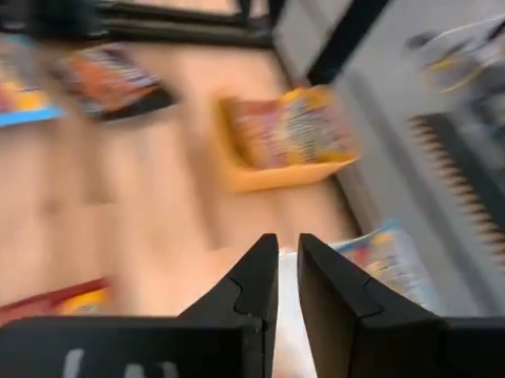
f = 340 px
> In cm, what are the coordinates of the packet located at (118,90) in a camera-aligned frame (x right, y down, z forward) whose origin is the gripper's fingertip point?
-19.5, -15.2, 34.0
